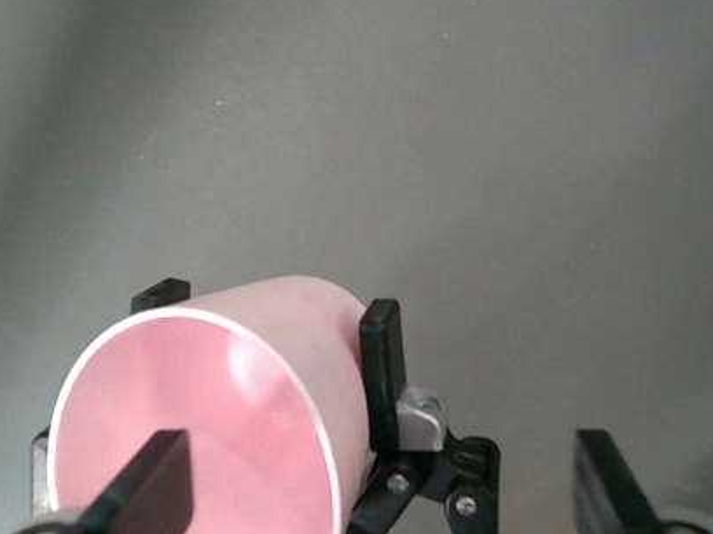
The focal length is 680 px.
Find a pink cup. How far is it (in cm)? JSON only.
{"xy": [247, 367], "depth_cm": 22.9}
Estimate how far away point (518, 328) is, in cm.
64.4
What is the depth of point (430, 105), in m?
0.57
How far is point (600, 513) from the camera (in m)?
0.12
